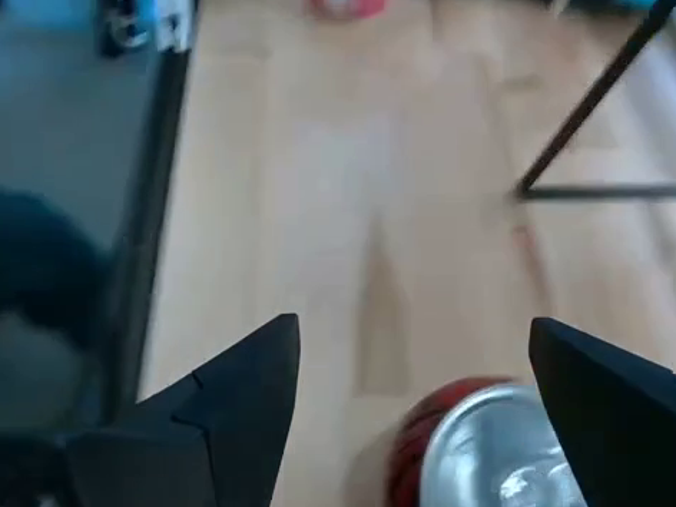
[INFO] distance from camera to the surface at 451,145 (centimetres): 32.3
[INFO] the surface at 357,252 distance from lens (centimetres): 27.7
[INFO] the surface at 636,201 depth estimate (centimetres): 31.5
